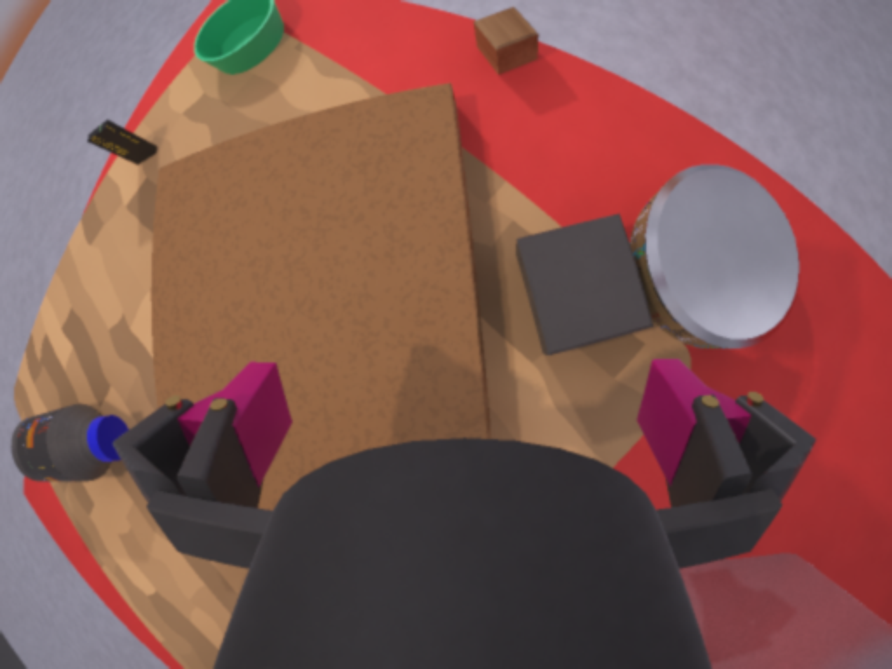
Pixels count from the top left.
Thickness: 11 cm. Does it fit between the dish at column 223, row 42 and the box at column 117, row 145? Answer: nope
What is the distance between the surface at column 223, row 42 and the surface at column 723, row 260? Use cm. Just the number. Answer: 35
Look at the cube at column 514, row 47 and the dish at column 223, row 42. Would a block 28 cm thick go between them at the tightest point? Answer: nope
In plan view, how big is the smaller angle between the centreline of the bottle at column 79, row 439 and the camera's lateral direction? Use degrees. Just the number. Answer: 13
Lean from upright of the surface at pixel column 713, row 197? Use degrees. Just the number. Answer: 90
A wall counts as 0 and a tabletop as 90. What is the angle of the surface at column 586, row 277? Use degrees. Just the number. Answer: 90
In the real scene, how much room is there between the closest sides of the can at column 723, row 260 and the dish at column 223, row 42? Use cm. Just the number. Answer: 25
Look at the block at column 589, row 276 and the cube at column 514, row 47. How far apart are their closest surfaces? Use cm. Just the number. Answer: 10
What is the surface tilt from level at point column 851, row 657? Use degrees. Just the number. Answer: 90
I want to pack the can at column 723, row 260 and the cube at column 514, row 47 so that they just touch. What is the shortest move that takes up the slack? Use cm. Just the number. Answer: 10
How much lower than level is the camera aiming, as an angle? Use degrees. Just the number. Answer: 81
